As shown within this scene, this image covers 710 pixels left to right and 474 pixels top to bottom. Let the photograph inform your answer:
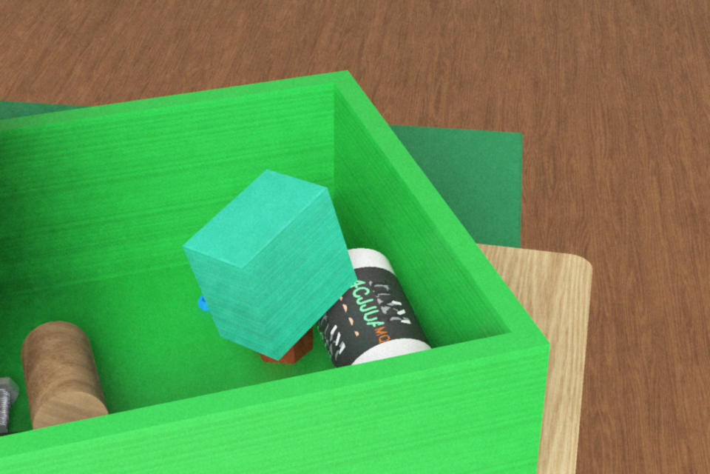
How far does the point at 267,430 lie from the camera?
2.058 feet

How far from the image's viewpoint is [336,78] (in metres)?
0.884

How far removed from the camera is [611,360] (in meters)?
2.167

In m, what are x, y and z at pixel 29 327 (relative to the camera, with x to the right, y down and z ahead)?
(-0.199, 0.055, 0.856)

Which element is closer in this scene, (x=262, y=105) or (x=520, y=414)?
(x=520, y=414)

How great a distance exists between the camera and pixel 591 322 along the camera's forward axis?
2.249 metres

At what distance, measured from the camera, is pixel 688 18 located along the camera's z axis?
3.237 m

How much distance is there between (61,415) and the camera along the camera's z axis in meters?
0.719

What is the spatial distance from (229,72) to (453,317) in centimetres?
230.2

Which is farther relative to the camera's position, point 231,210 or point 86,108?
point 86,108

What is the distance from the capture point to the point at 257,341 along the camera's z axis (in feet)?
2.358

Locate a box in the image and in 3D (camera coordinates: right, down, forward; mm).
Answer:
(271, 263), at (-41, 13, 694)

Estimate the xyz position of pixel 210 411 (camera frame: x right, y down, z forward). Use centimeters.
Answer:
(-6.3, 7.6, 61.3)

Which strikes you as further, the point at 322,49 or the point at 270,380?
the point at 322,49

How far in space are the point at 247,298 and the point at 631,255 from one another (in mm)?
1796

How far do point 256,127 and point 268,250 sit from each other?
20.3 cm

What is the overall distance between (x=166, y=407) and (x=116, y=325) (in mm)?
253

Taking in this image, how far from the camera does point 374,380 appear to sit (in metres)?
0.632
